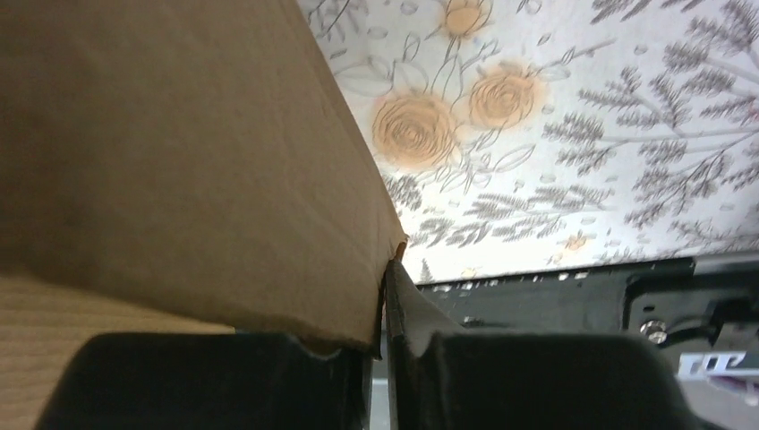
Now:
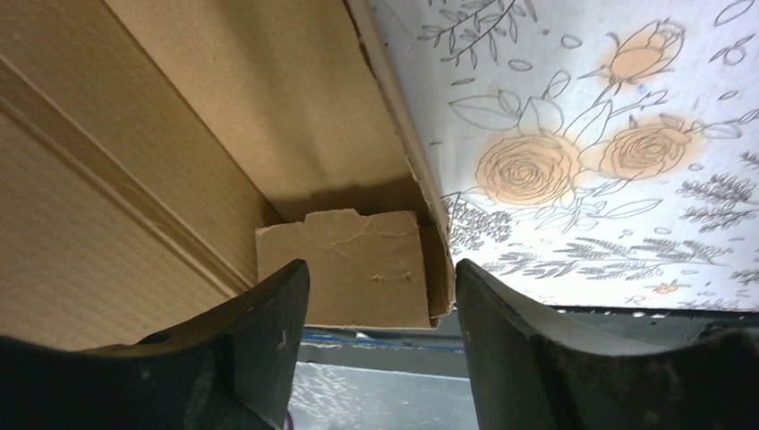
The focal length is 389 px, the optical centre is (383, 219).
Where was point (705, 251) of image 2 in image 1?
[591, 195]
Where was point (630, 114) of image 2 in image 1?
[476, 66]
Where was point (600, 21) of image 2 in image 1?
out of view
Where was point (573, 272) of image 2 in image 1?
[489, 235]
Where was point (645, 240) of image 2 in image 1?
[537, 191]
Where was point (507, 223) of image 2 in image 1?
[415, 188]
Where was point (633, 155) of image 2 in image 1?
[493, 105]
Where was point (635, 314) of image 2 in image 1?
[560, 277]
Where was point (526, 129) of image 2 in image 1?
[400, 91]
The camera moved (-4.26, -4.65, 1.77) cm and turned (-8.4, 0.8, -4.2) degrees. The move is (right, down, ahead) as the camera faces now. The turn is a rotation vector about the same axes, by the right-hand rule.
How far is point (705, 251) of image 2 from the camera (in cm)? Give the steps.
Same point in image 1: (591, 195)
Lens distortion: small
Corrected for the turn = (591, 195) rotated by (8.4, -0.8, 4.2) degrees = (591, 153)
Disparity in x = 591 - 705 = -114 px
Pixels from centre = 591 - 383 = 208 px
Depth = (focal length × move right - pixels from centre × move ahead) / disparity = (389 × (-4.26) - 208 × 1.77) / (-114) = (-1657.14 - 368.16) / (-114) = -2025.3 / (-114) = 17.8 cm
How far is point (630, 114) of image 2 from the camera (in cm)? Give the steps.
Same point in image 1: (476, 66)
Lens distortion: small
Corrected for the turn = (476, 66) rotated by (8.4, -0.8, 4.2) degrees = (491, 4)
Disparity in x = 491 - 630 = -139 px
Pixels from centre = 491 - 383 = 108 px
Depth = (focal length × move right - pixels from centre × move ahead) / disparity = (389 × (-4.26) - 108 × 1.77) / (-139) = (-1657.14 - 191.16) / (-139) = -1848.3 / (-139) = 13.3 cm
